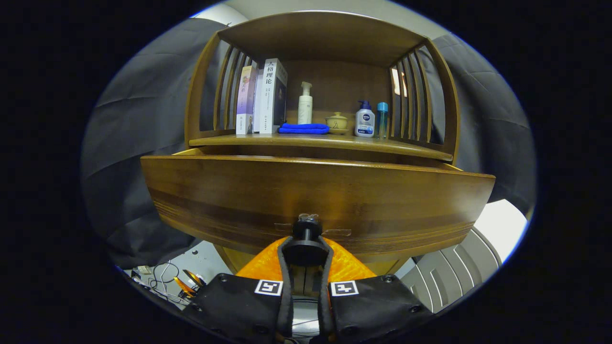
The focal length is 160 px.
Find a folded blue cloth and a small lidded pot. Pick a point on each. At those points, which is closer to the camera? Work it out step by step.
Folded blue cloth: at (303, 128), depth: about 41.2 cm
Small lidded pot: at (336, 120), depth: about 45.5 cm
Compare the depths: 41.2 < 45.5
Answer: folded blue cloth
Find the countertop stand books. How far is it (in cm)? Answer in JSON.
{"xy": [263, 98], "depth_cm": 35.6}
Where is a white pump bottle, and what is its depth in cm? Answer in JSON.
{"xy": [305, 102], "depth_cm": 43.5}
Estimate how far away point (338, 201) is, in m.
0.15
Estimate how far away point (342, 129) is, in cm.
46.7
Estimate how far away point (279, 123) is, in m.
0.46
